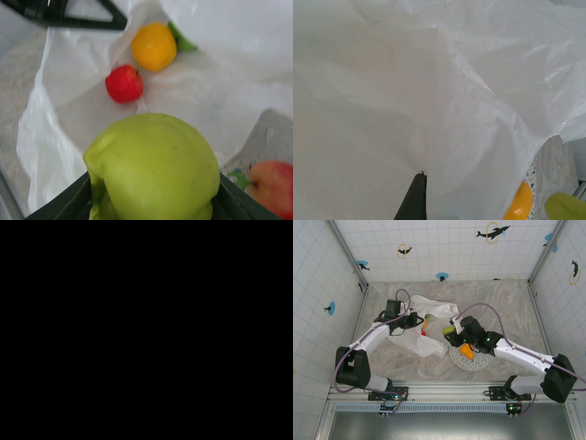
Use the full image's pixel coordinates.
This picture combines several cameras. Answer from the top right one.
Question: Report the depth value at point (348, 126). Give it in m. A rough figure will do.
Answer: 0.21

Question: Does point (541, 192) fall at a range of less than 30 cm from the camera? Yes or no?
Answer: No.

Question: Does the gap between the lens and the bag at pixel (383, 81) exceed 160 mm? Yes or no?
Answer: Yes.

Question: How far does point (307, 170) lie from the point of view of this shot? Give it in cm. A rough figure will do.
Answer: 19

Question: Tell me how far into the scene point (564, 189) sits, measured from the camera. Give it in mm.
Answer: 601

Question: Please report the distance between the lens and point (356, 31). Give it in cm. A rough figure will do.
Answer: 22

